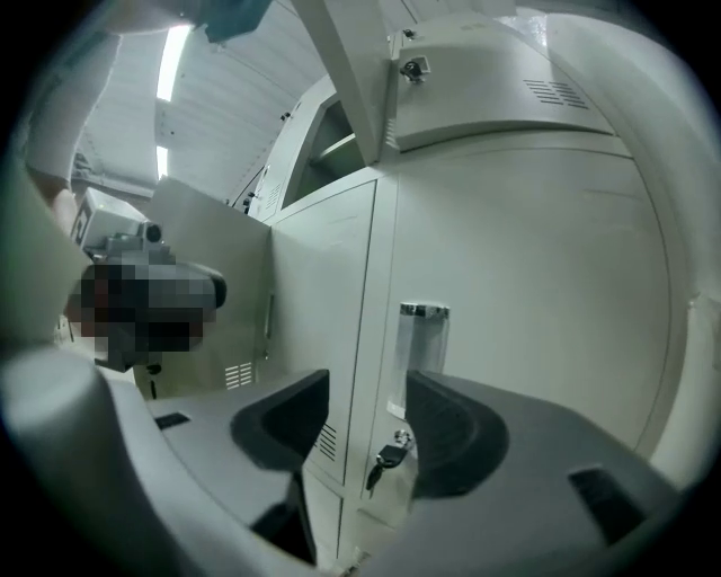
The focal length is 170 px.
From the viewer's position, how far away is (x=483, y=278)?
4.63 inches

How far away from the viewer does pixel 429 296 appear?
141 millimetres

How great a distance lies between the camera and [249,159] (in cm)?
217.0

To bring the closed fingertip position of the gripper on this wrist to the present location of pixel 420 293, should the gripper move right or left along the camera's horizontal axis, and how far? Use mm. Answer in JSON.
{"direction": "right", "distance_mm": 53}

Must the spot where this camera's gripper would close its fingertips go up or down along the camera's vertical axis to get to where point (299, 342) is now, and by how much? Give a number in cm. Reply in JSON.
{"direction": "down", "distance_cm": 3.1}

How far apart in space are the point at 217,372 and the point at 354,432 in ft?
0.972

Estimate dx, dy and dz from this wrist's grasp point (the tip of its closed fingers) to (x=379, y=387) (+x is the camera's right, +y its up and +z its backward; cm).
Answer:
(1.8, -4.7, -4.7)

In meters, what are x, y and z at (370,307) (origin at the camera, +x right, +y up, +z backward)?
(0.002, -0.022, -0.174)

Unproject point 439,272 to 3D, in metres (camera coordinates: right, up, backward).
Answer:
(0.061, 0.012, -0.138)

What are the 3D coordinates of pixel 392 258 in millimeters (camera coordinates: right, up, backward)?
(24, 27, -167)

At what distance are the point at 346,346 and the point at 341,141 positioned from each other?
46.6 centimetres

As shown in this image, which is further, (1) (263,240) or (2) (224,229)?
(1) (263,240)

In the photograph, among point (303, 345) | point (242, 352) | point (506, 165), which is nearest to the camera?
point (506, 165)

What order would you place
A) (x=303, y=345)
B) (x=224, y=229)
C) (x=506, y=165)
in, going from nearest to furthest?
1. (x=506, y=165)
2. (x=303, y=345)
3. (x=224, y=229)

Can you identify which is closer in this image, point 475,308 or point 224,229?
point 475,308

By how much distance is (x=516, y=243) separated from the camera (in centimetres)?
10.5

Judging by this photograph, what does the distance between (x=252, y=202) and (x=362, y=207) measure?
0.598 metres

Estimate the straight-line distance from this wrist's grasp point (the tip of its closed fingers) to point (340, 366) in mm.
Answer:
92

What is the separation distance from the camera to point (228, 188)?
290.1cm

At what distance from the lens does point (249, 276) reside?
0.323 meters

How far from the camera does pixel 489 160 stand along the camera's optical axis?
11.9 cm

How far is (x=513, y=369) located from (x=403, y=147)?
0.245m

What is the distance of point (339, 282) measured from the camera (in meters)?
0.204

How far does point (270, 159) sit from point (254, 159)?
2.811 m

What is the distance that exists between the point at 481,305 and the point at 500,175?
0.388ft

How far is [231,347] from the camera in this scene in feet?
0.930

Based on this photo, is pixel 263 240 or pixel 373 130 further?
pixel 263 240
